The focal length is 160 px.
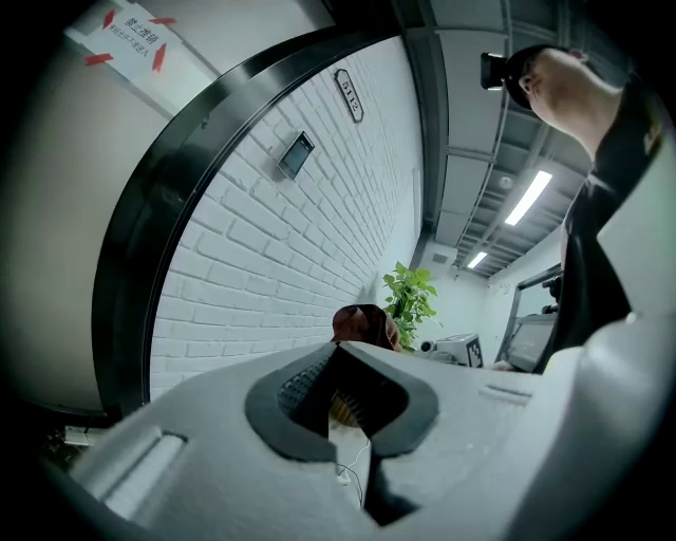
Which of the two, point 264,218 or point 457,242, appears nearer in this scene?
point 264,218

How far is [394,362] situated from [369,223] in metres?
1.05

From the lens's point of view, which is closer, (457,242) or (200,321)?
(200,321)

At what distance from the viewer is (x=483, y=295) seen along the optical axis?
3937mm

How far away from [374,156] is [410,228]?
1.89 metres

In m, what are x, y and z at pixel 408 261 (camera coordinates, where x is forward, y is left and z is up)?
(3.125, -1.435, 0.147)

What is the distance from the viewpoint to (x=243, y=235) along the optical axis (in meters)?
0.40

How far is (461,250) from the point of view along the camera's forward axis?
4.07 m

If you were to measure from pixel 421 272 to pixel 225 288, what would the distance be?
149.4 cm

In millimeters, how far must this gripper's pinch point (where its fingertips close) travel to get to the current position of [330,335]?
1084

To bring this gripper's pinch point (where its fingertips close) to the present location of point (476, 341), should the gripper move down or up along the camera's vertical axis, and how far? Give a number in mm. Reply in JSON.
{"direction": "down", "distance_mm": 62}

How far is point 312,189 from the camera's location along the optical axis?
55.3cm

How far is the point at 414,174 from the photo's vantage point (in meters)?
1.72

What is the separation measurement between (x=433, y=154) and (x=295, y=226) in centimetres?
273.8

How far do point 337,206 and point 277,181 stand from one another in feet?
1.10

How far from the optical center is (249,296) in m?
0.47

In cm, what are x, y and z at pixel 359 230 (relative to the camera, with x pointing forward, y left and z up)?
(96.7, -13.1, 23.5)

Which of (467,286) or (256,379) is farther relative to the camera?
(467,286)

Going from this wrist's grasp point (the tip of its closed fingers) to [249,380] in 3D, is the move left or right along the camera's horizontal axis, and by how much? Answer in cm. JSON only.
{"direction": "left", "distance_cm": 5.0}

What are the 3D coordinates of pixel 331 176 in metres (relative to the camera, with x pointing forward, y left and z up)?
(0.611, 0.031, 0.383)

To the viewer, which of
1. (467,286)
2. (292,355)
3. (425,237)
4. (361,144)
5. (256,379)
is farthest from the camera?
(467,286)

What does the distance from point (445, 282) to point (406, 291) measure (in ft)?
13.79

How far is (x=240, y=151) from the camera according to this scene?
309 mm

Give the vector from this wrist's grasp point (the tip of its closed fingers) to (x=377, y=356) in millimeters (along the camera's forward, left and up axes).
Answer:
(-24, -15, 1)

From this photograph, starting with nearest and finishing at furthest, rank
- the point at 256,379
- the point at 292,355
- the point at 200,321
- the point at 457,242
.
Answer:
the point at 256,379 < the point at 292,355 < the point at 200,321 < the point at 457,242

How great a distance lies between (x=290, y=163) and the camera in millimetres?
412

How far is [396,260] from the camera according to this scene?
2177mm
